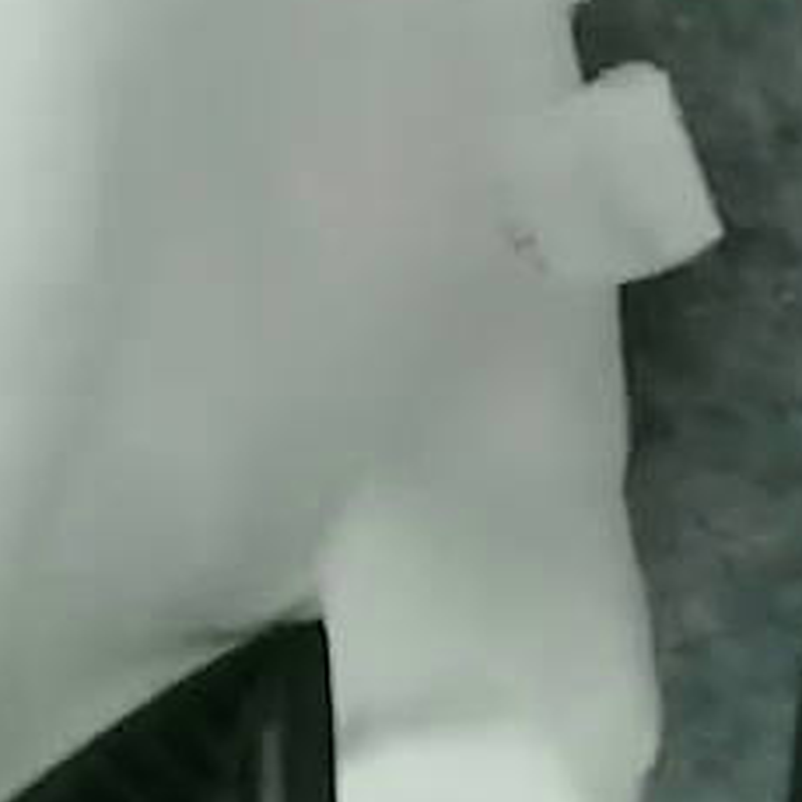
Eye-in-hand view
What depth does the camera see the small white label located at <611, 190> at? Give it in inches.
About 5.3 inches from the camera.
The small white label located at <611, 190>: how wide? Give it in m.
0.018 meters
